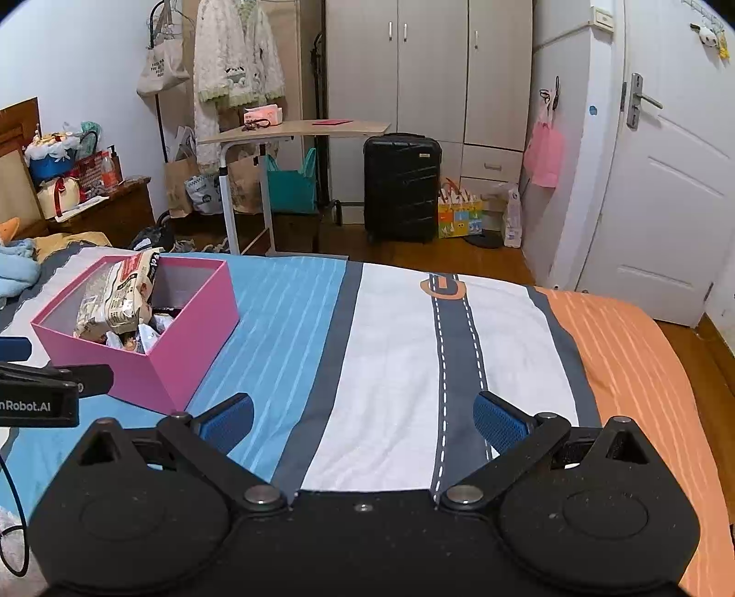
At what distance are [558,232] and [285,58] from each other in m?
1.60

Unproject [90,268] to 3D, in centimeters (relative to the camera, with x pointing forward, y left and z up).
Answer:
(45.8, 48.2, 9.2)

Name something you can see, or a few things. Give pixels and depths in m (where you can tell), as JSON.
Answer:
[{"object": "white door", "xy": [666, 193]}, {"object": "bed", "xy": [390, 349], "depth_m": 0.464}, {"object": "snack bag", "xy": [120, 294], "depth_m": 0.381}]

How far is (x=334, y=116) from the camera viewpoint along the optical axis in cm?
150.7

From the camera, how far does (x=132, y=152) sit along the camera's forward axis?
1353mm

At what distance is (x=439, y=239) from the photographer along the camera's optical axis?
5.841 feet

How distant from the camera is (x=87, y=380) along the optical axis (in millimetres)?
149

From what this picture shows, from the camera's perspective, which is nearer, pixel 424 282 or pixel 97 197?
pixel 424 282

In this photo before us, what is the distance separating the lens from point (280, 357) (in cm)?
45.8

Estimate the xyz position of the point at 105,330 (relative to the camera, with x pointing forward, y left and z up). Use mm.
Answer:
(366, 345, -14)

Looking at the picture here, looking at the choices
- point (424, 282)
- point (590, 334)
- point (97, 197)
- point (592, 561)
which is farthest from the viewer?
point (97, 197)

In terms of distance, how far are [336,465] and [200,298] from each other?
25.9 centimetres

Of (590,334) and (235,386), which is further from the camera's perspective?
(590,334)

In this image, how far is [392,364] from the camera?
1.439ft

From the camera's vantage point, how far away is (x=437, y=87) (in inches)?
55.05

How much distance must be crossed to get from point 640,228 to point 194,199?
212.8cm

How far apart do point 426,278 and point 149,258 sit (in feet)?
1.56

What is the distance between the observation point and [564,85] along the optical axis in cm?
99.1
